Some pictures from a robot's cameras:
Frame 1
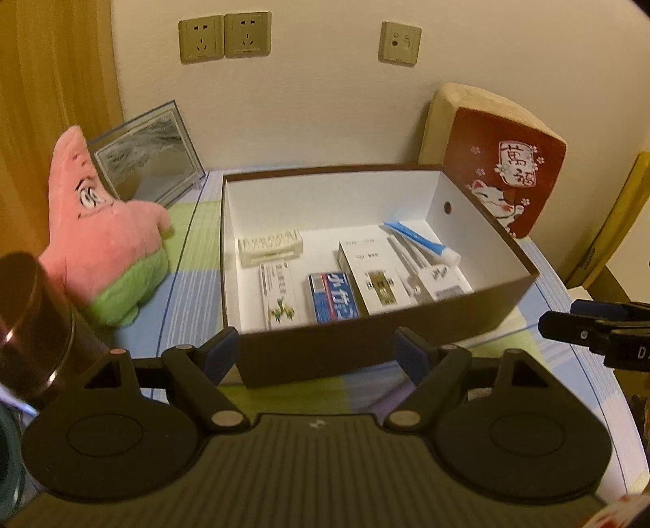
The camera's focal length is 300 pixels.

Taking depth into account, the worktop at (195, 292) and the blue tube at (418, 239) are 13 in apart.
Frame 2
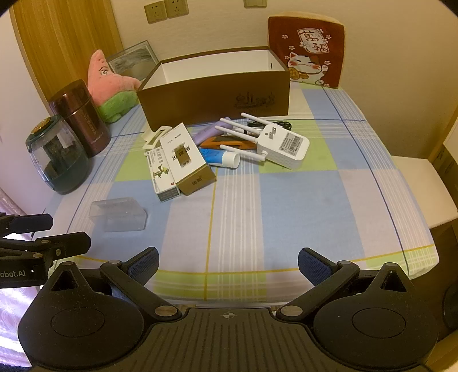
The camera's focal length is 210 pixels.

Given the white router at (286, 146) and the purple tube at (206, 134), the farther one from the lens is the purple tube.
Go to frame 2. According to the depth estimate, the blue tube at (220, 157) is 14 in from the camera.
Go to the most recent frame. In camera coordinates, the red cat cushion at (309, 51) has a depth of 20 in.
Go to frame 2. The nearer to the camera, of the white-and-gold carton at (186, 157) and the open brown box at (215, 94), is the white-and-gold carton.
